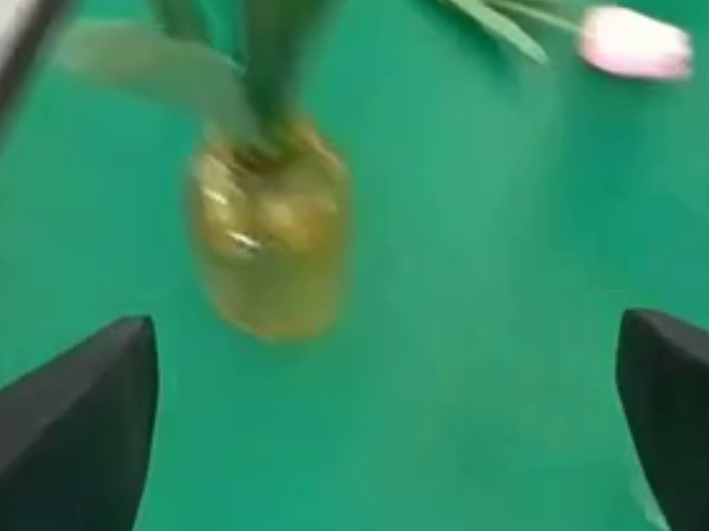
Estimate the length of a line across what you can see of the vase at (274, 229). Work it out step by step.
True span ≈ 6.1 cm
Edges: (191, 229), (349, 229)
Span in the image = 349 - 191 = 158 px
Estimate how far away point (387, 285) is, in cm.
40.0
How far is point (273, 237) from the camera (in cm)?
29.7
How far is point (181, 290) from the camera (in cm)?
40.3
